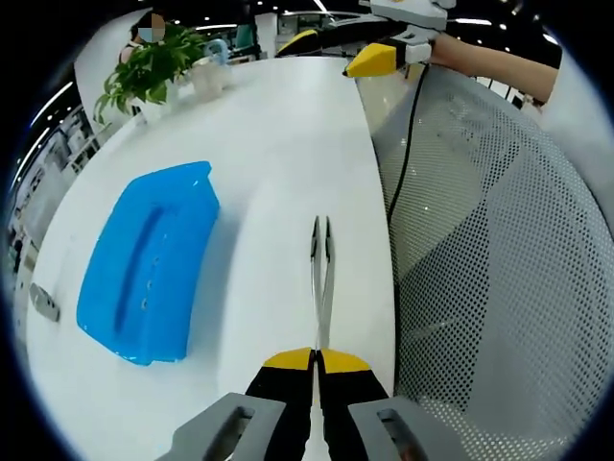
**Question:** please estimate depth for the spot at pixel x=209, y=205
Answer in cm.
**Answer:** I'd estimate 16.1 cm.

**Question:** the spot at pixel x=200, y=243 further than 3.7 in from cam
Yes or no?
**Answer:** yes

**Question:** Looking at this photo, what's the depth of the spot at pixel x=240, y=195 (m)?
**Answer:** Roughly 0.199 m from the viewpoint.

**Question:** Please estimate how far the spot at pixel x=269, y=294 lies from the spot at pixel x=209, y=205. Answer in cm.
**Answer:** Close to 9.7 cm.

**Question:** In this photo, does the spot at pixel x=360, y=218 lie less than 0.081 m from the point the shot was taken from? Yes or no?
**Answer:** no

